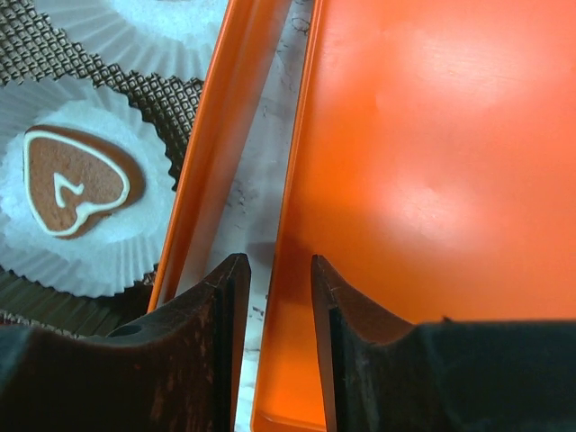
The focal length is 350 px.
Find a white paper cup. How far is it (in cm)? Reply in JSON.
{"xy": [101, 263], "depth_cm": 15.5}
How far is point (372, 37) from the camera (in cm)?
12.9
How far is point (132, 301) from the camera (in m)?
0.147
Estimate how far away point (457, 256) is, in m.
0.155
